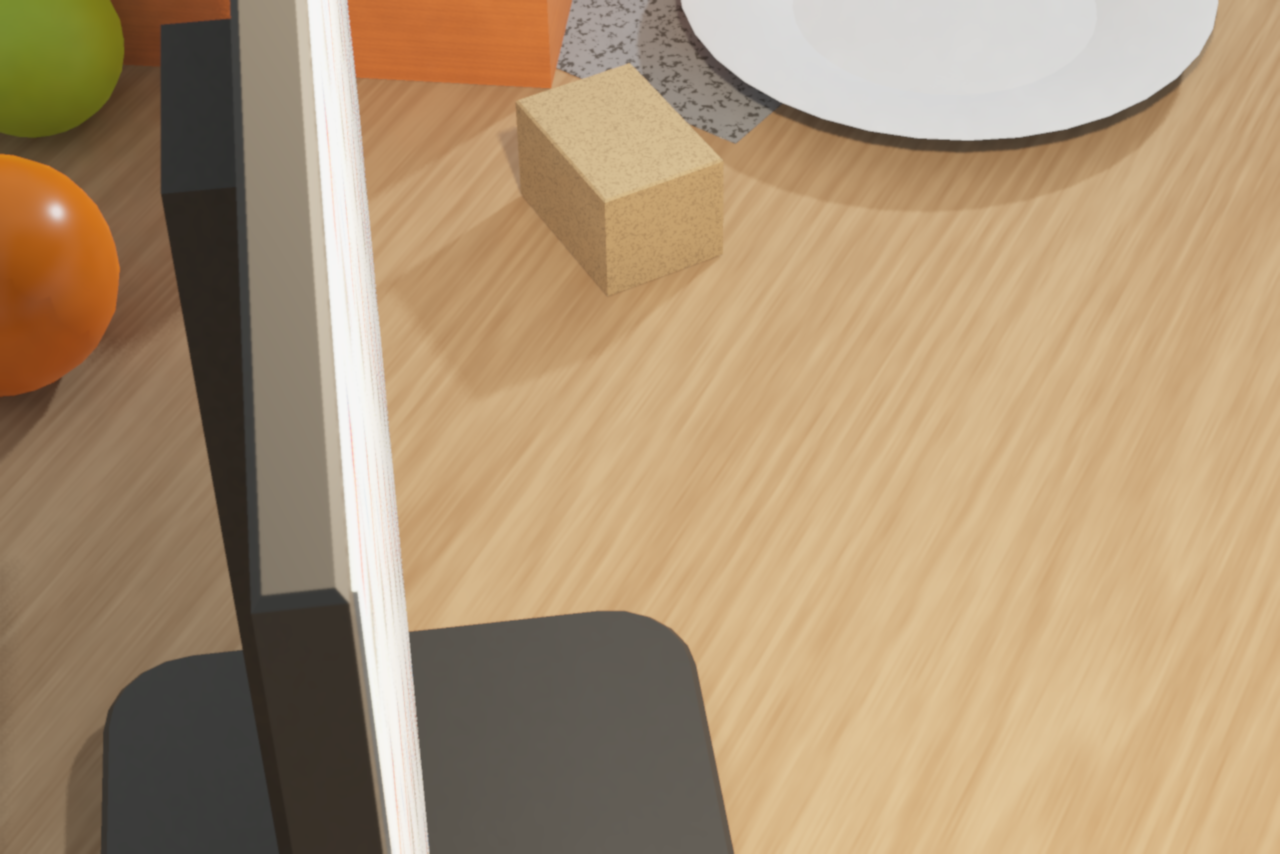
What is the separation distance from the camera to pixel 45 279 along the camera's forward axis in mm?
810

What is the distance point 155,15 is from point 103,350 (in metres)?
0.164

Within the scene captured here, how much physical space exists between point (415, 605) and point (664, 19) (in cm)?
31.7

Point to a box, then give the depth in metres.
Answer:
(620,178), 0.865 metres

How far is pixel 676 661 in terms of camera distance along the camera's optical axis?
0.750 m

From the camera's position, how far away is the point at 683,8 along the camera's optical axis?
982mm

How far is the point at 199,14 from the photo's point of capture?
0.969 metres

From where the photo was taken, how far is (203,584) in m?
0.789

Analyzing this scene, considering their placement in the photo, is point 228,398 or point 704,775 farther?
point 704,775

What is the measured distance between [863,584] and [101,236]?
267 mm

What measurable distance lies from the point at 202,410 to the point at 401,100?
474 millimetres

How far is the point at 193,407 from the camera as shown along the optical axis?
848 millimetres

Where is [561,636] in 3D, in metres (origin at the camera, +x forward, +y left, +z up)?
(0.758, 0.023, -0.061)

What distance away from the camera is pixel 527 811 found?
0.711 metres

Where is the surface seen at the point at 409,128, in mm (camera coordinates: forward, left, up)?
(957, 85, 110)

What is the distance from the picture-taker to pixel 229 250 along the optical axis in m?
0.486

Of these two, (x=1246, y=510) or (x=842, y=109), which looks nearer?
(x=1246, y=510)

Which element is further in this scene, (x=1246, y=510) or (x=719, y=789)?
(x=1246, y=510)
